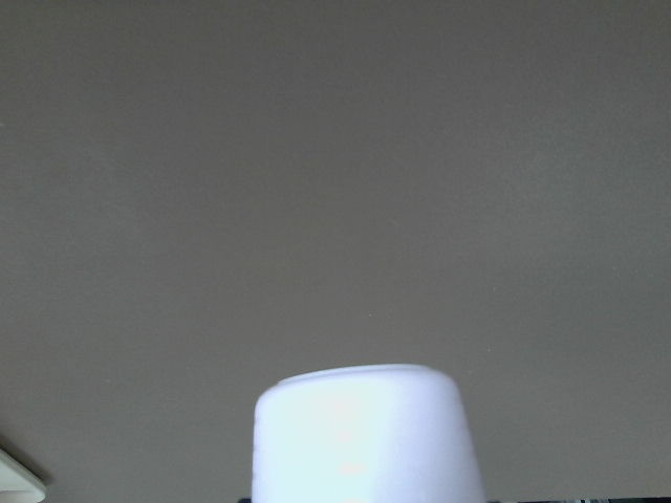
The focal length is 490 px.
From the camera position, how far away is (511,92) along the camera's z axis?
0.723ft

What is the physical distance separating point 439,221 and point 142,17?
17.5 centimetres

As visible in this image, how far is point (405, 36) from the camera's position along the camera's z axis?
201 millimetres

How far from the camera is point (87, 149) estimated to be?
0.233 meters

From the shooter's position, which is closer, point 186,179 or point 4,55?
point 4,55

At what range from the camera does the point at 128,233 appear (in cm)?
27.2

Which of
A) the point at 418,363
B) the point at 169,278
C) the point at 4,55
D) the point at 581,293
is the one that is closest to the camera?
the point at 4,55

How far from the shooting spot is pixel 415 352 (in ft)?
1.204

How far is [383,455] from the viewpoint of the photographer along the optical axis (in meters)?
0.107

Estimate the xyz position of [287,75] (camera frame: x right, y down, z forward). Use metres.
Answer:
(-0.021, -0.077, 0.211)

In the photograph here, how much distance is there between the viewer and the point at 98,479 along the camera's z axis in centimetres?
51.8

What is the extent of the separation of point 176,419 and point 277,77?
1.089 ft

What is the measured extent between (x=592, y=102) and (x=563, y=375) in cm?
25.2

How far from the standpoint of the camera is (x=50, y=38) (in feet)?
0.643

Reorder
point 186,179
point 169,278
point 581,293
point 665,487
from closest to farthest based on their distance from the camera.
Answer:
point 186,179
point 169,278
point 581,293
point 665,487

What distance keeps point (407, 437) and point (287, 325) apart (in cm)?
23.2

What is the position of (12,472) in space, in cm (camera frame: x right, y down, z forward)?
(-31.4, 21.1, 46.9)

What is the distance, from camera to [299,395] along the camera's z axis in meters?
0.119

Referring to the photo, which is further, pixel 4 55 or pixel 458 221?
pixel 458 221

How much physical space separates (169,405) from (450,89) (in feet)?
1.108

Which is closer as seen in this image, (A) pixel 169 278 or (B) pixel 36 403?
(A) pixel 169 278

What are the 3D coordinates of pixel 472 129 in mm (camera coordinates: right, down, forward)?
(65, -60, 233)

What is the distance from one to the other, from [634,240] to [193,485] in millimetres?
494
